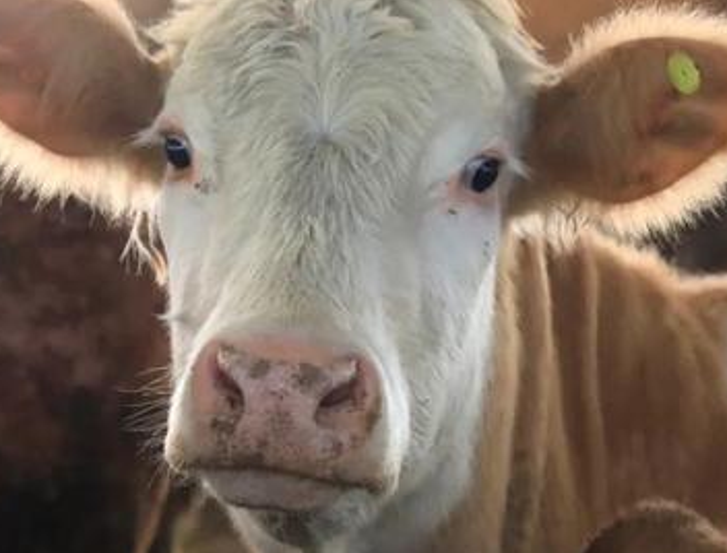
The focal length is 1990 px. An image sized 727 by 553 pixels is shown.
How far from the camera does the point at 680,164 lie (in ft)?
6.42

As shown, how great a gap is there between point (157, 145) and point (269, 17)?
19 cm

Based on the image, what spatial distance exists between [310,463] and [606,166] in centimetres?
53

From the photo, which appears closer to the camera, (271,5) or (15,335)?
(271,5)

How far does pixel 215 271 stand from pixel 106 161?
0.34 metres

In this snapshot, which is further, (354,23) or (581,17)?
(581,17)

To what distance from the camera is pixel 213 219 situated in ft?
5.81

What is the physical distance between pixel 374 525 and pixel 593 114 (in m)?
0.44

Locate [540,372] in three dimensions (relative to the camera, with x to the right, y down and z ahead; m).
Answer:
(0.18, 0.10, 2.08)

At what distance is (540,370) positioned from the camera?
6.84 feet

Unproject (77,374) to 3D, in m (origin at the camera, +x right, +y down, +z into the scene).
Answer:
(-0.36, 0.12, 2.50)

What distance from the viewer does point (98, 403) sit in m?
2.50

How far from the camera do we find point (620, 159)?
1.93 meters

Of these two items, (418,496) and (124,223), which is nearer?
(418,496)

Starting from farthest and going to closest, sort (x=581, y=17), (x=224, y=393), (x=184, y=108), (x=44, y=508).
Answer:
(x=581, y=17)
(x=44, y=508)
(x=184, y=108)
(x=224, y=393)

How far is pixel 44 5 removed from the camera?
1.97 meters

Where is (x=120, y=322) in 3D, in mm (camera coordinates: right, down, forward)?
(-308, 59, 2524)

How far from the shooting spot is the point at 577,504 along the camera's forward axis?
2.08 meters

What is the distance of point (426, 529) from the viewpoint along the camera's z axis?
1910 millimetres

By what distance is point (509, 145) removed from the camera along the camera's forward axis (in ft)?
6.16

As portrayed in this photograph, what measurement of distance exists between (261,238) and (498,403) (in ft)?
1.37

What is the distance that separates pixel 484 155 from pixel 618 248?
0.51 meters

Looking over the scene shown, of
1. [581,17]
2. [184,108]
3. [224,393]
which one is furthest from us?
[581,17]
